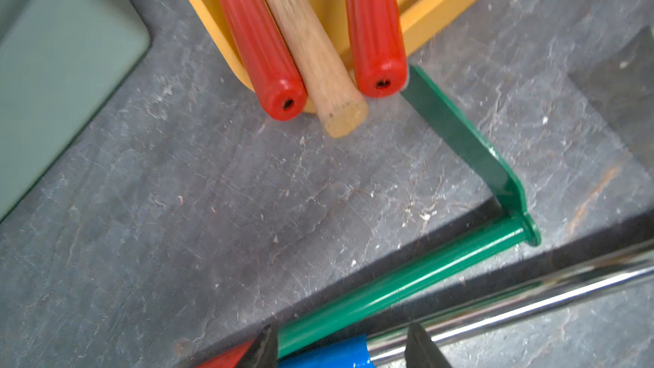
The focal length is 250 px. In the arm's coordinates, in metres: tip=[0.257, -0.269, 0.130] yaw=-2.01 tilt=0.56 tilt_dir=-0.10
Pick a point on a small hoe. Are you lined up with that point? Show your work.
Small hoe: at (403, 285)
Where the gripper would land: (367, 275)
Error right in the picture ≈ 0.029 m
Error up in the picture ≈ -0.001 m
Picture right, in the arm's axes = (cos(yaw), sin(yaw)) = (cos(-2.01), sin(-2.01)) = (-0.425, -0.905)
Picture up, in the arm's axes = (-sin(yaw), cos(yaw)) = (0.905, -0.425)
Move = error right × picture right + error up × picture up = 0.029 × (-0.425, -0.905) + (-0.001) × (0.905, -0.425) = (-0.013, -0.026) m
Goal = tip + move = (0.257, -0.269) + (-0.013, -0.026) = (0.244, -0.295) m
Distance to move = √((-0.013)² + (-0.026)²) = 0.029 m
Lined up (within 0.02 m)? 0.029 ≥ 0.02, so no
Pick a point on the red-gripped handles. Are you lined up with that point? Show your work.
Red-gripped handles: at (258, 47)
Where the gripper would land: (367, 275)
Error right in the picture ≈ -0.047 m
Error up in the picture ≈ 0.130 m
Picture right, in the arm's axes = (cos(yaw), sin(yaw)) = (cos(-2.01), sin(-2.01)) = (-0.425, -0.905)
Picture up, in the arm's axes = (-sin(yaw), cos(yaw)) = (0.905, -0.425)
Move = error right × picture right + error up × picture up = -0.047 × (-0.425, -0.905) + 0.130 × (0.905, -0.425) = (0.138, -0.013) m
Goal = tip + move = (0.257, -0.269) + (0.138, -0.013) = (0.395, -0.282) m
Distance to move = √(0.138² + (-0.013)²) = 0.139 m
Lined up (within 0.02 m)? 0.139 ≥ 0.02, so no
